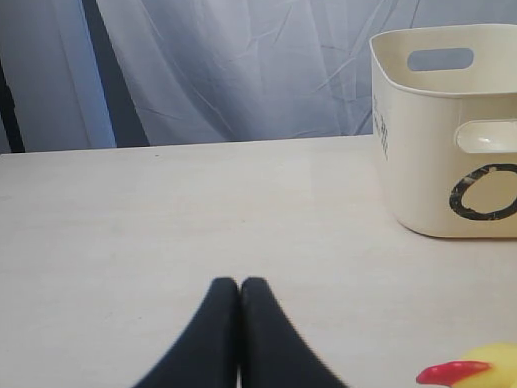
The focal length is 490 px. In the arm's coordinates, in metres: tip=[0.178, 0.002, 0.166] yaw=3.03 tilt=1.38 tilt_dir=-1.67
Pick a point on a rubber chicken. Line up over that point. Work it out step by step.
Rubber chicken: at (507, 380)
Where the gripper would land: below the picture
Gap right in the picture ≈ 0.132 m
Gap up in the picture ≈ 0.084 m
Picture right, in the arm's axes = (cos(yaw), sin(yaw)) = (cos(3.03), sin(3.03)) = (-0.994, 0.111)
Picture up, in the arm's axes = (-sin(yaw), cos(yaw)) = (-0.111, -0.994)
Move = gap right * picture right + gap up * picture up = 0.132 * (-0.994, 0.111) + 0.084 * (-0.111, -0.994) = (-0.141, -0.069) m
New position = tip + move = (0.178, 0.002) + (-0.141, -0.069) = (0.037, -0.067) m
Length of the move = sqrt((-0.141)^2 + (-0.069)^2) = 0.157 m
Lined up already (within 0.02 m)? 0.157 >= 0.02, so no
